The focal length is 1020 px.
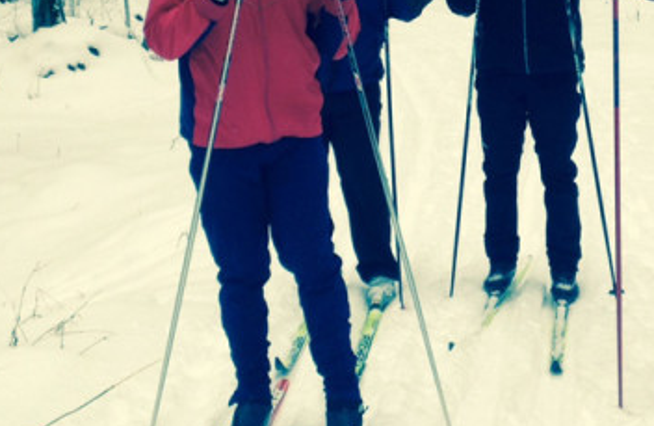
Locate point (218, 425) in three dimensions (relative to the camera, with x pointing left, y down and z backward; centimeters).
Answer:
(43, 83, -410)

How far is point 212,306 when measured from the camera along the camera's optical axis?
521cm

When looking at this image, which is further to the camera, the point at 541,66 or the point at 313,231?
the point at 541,66

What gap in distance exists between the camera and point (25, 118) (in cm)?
961

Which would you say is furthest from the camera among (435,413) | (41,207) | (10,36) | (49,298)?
(10,36)

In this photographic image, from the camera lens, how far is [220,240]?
141 inches

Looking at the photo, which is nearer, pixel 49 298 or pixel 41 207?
pixel 49 298

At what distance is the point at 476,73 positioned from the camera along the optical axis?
5.07 metres

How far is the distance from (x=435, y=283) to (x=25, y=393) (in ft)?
7.12

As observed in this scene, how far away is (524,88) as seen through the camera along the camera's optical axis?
489 centimetres

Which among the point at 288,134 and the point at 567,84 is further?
the point at 567,84

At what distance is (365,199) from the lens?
17.0ft

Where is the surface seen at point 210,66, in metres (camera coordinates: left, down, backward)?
(0.40, -0.51, -3.48)

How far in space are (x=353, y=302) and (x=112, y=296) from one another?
4.28ft

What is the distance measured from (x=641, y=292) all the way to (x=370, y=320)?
1.41 m

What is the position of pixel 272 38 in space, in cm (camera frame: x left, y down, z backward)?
(19, -61, -349)

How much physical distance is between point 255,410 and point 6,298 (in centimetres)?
224

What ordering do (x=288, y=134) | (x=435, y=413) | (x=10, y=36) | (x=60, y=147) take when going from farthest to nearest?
(x=10, y=36)
(x=60, y=147)
(x=435, y=413)
(x=288, y=134)

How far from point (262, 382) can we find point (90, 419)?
29.4 inches

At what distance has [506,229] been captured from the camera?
5.17 metres

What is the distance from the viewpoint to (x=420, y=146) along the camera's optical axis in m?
8.20

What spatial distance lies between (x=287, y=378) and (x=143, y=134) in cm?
531

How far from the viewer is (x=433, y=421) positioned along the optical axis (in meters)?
4.06
